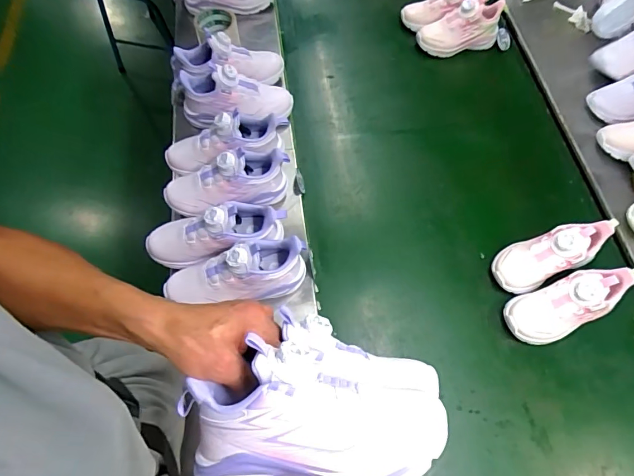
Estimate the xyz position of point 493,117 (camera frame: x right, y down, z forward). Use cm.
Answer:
(39.4, -26.9, 92.5)

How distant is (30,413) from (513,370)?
2.135 ft

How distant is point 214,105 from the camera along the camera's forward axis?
805mm

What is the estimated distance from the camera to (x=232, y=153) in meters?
0.688

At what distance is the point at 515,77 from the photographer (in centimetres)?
96.1

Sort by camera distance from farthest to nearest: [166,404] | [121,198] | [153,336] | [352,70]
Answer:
[121,198] → [352,70] → [166,404] → [153,336]

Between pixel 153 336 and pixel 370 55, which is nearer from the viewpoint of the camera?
pixel 153 336

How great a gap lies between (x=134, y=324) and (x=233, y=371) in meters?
0.092

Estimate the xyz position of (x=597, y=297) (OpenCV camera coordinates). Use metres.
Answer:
(0.423, 0.090, 0.625)

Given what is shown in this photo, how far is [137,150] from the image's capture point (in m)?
2.332

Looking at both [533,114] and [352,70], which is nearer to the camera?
[533,114]

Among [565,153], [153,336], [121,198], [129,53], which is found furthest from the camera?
[121,198]

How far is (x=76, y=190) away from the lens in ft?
7.801

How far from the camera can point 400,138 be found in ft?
2.936

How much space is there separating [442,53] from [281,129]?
433mm

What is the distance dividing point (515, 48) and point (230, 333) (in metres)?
0.963

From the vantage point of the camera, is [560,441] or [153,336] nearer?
[153,336]

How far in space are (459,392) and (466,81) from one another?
0.697m

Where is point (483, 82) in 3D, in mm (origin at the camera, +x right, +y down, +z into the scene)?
(388, -362, 967)

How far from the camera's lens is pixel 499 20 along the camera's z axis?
0.927 meters

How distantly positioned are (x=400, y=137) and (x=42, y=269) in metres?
0.723

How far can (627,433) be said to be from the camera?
0.632m

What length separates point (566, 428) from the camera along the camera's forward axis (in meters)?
0.637
